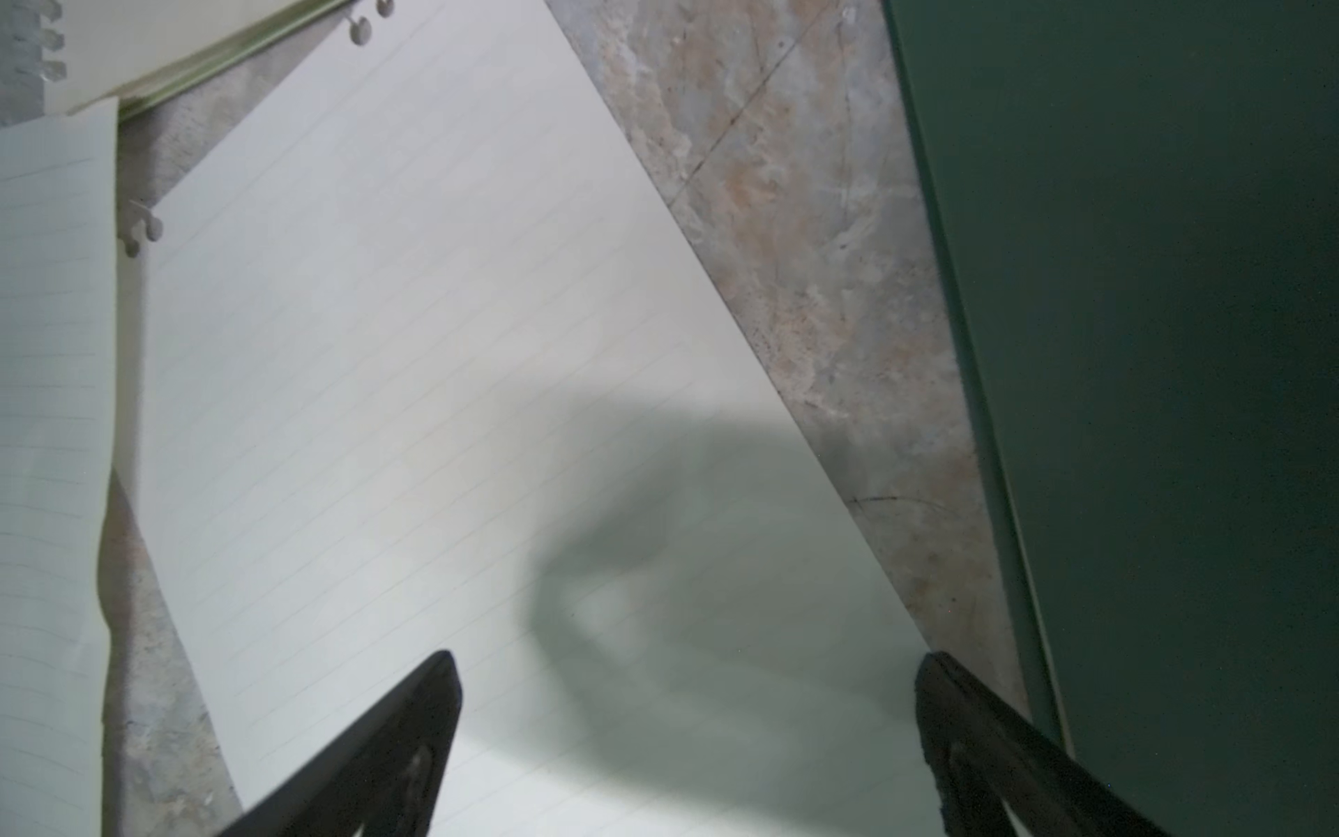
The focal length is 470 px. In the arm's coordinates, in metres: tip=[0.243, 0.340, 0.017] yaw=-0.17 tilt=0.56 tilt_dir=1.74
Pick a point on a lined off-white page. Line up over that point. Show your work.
Lined off-white page: at (462, 437)
Going straight down, the gripper lands at: (693, 657)
Error right in the picture ≈ -0.059 m
Error up in the picture ≈ 0.046 m
Picture right, in the arm's axes = (cos(yaw), sin(yaw)) = (cos(-0.17), sin(-0.17)) = (0.986, -0.169)
Picture up, in the arm's axes = (-sin(yaw), cos(yaw)) = (0.169, 0.986)
Move = error right × picture right + error up × picture up = -0.059 × (0.986, -0.169) + 0.046 × (0.169, 0.986) = (-0.050, 0.055) m
Goal = tip + move = (0.243, 0.340) + (-0.050, 0.055) = (0.193, 0.395) m
Distance to move = √((-0.050)² + 0.055²) = 0.074 m
Lined up before the move (within 0.02 m)? 0.074 ≥ 0.02, so no
